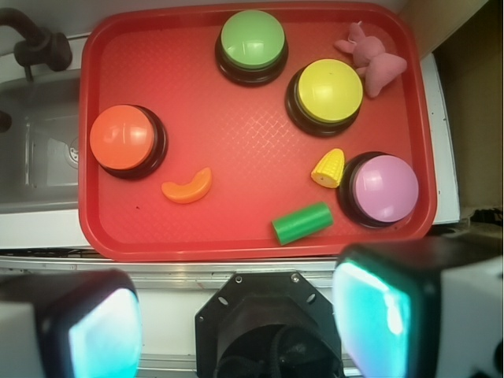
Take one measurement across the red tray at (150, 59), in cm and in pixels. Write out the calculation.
True span ~ 40.4 cm
Edge pixels: (79, 139), (427, 123)
Span in pixels = sqrt((427 - 79)**2 + (139 - 123)**2) = 348 px
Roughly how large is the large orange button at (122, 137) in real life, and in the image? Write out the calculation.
True span ~ 6.9 cm
Edge pixels: (122, 105), (122, 169)
Span in pixels = 169 - 105 = 64 px
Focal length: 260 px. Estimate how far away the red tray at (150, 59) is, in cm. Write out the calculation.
Depth = focal length * true span / span in pixels = 260 * 40.4 / 348 = 30.2 cm
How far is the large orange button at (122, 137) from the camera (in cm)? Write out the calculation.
Depth = focal length * true span / span in pixels = 260 * 6.9 / 64 = 28.0 cm
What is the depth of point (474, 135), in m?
0.281
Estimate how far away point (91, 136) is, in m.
0.270
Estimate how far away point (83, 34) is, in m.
0.315
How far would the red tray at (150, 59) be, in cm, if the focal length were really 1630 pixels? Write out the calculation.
Depth = focal length * true span / span in pixels = 1630 * 40.4 / 348 = 189.2 cm
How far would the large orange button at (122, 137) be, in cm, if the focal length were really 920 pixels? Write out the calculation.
Depth = focal length * true span / span in pixels = 920 * 6.9 / 64 = 99.2 cm
